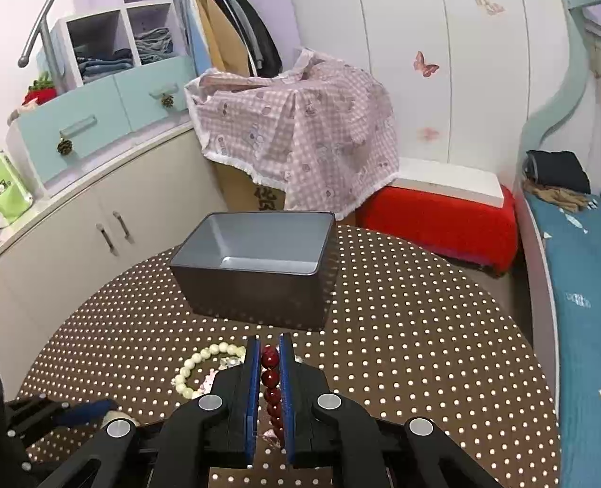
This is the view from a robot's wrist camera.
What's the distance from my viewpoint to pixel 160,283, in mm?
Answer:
344 millimeters.
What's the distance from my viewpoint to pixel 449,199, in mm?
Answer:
1147 millimeters.
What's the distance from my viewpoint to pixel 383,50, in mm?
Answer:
1180 millimeters.
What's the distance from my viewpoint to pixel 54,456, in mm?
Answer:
145 millimeters.
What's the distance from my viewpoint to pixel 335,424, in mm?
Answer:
64 millimeters.
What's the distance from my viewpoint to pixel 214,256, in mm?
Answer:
288 millimeters.
